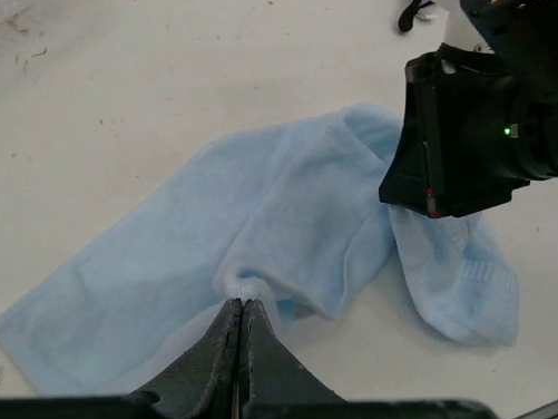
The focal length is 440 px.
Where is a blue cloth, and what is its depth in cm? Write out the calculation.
Position in the image: (274, 217)
Edge pixels: (55, 272), (481, 219)
Span in the image = √((481 − 55)² + (272 − 219)²) = 429 px
True span ≈ 38.5 cm
Distance = focal length × true span ÷ span in the image = 440 × 38.5 ÷ 429 = 39.5 cm
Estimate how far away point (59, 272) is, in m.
0.336
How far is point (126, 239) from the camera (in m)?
0.358
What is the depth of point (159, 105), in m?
0.411
